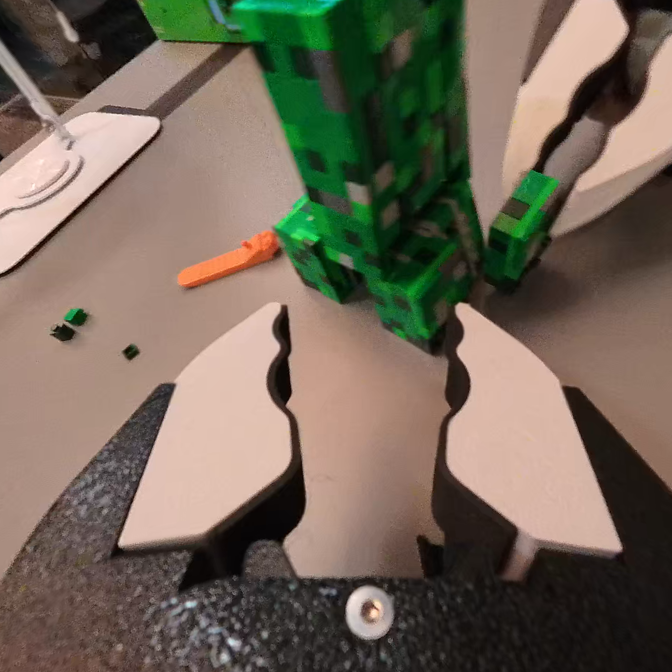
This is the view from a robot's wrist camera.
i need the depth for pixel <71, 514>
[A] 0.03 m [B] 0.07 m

[B] 0.07 m

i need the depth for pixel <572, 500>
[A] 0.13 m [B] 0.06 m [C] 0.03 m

[B] 0.06 m

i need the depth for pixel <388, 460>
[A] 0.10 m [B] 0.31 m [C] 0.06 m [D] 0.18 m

[D] 0.18 m

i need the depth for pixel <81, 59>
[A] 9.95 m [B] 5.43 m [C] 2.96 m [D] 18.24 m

[C] 2.96 m

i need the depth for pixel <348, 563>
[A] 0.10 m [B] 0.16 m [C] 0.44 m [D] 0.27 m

[B] 0.16 m

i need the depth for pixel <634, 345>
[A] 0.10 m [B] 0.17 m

[B] 0.17 m

